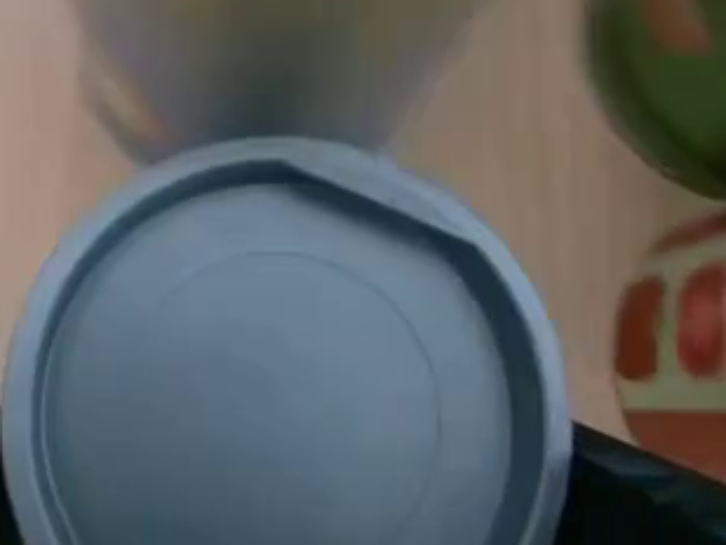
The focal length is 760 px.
The straight-line distance between point (254, 165) and the blue-grey-topped can seen at (278, 466) is 34 mm.
In this image, the depth of point (722, 424) is roughly 137 mm.
The distance from the camera to the blue-grey-topped can seen at (278, 466) comes out to 85 mm.
In the real scene, point (487, 29) and point (146, 344) are separated by 110 mm, point to point.
From where the picture was taken, point (146, 344) is about 84 mm away.
From the viewpoint of this photo, point (518, 445) is 92 mm away.
